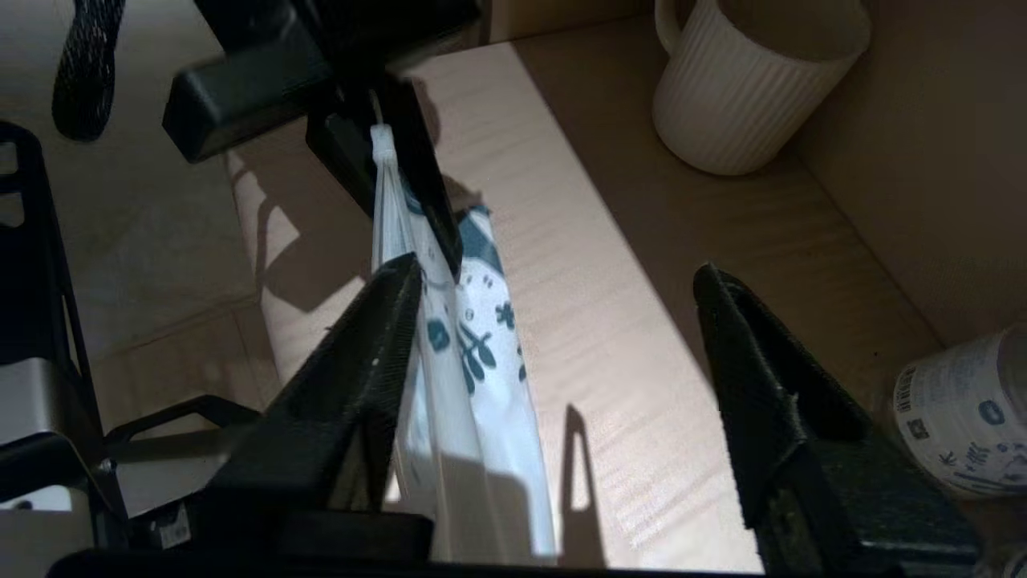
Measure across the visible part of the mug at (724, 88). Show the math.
Actual size ≈ 10.0 cm
Edge pixels: (656, 88), (833, 88)
Size in the image = 833 - 656 = 177 px
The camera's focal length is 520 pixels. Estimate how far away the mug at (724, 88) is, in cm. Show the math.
Depth = focal length · actual size / size in the image = 520 · 10.0 / 177 = 29.4 cm
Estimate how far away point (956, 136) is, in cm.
26.6
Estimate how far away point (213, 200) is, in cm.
116.0
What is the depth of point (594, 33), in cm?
39.0
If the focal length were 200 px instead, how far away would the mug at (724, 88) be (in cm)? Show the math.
Depth = focal length · actual size / size in the image = 200 · 10.0 / 177 = 11.3 cm
